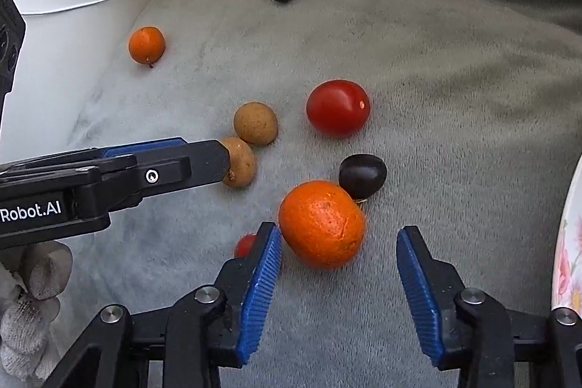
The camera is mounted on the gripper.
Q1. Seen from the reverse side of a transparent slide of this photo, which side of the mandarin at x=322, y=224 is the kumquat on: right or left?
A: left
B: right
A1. B

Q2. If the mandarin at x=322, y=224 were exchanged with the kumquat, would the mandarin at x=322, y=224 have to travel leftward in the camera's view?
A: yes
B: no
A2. A

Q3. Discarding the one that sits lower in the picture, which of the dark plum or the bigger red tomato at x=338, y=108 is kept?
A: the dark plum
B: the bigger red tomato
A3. B

